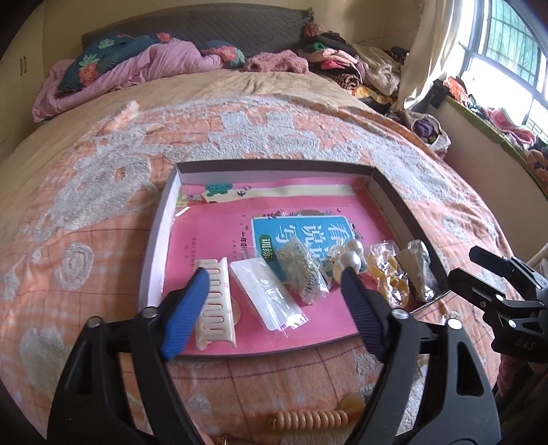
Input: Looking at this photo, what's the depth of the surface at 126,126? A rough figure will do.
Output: 16 in from the camera.
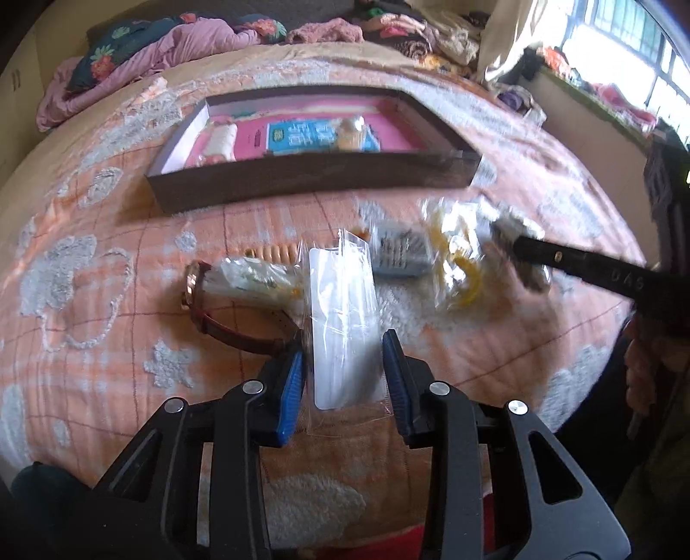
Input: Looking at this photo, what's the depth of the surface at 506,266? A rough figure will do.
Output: 8 in from the camera.
